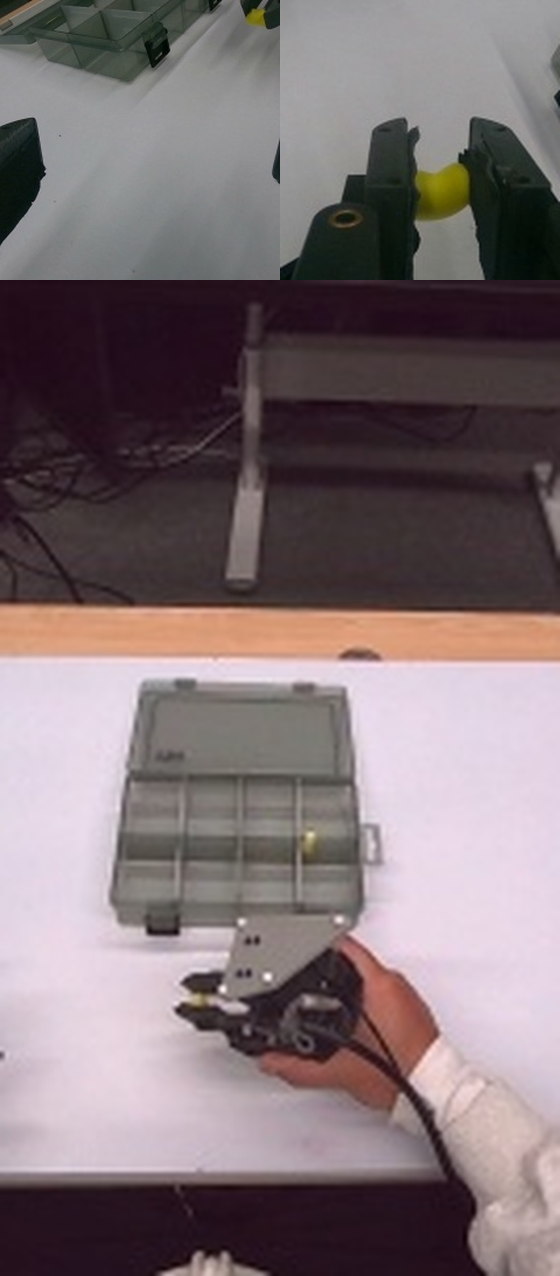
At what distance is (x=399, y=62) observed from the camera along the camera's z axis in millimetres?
178

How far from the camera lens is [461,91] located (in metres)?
0.175

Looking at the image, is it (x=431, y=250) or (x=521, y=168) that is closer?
(x=521, y=168)

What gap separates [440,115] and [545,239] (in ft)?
0.328

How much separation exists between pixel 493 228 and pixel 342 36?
0.428ft

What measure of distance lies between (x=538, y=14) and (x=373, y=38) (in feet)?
0.297

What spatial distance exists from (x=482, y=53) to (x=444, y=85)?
29 millimetres

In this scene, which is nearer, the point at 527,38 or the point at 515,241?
the point at 515,241

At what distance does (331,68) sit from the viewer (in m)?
0.170

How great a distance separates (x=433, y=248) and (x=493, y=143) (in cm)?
6.1

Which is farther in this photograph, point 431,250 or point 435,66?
point 435,66

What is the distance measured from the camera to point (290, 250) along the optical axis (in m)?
0.128

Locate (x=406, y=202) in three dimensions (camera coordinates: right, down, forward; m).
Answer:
(-0.002, 0.011, 0.075)

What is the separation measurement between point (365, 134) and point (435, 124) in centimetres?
2.8

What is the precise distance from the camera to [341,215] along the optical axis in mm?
70

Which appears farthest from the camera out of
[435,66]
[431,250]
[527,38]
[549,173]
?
[527,38]

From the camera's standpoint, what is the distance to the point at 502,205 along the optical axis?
0.241ft

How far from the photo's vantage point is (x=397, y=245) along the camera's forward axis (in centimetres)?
7.5

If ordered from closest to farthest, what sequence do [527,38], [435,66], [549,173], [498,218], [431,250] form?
[498,218] → [431,250] → [549,173] → [435,66] → [527,38]

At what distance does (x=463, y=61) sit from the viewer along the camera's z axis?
185mm

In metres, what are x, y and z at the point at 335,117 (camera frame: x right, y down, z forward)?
(-0.033, -0.009, 0.157)

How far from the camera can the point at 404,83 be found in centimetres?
17.2

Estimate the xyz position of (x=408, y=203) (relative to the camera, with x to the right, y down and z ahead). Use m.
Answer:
(-0.002, 0.012, 0.075)
